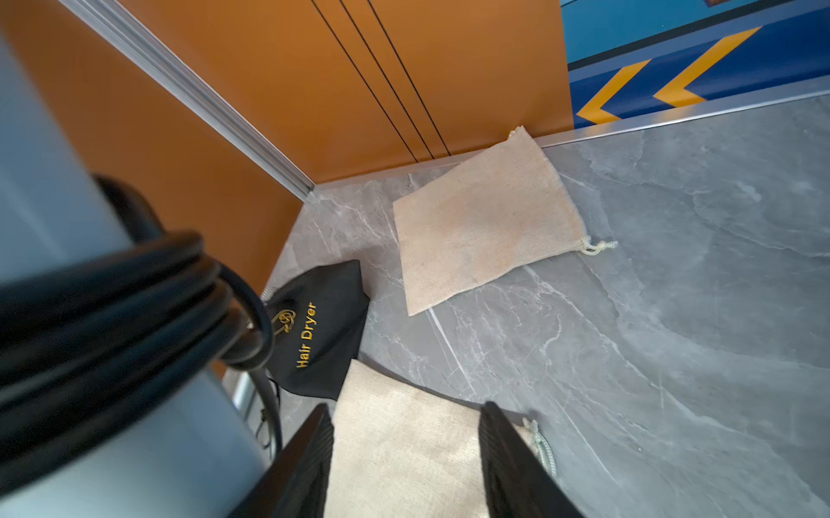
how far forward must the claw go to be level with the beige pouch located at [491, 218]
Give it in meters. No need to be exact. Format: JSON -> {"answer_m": 0.32}
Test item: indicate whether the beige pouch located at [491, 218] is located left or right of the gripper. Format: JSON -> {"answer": "right"}
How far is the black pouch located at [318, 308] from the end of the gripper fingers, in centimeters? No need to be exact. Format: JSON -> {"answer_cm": 33}
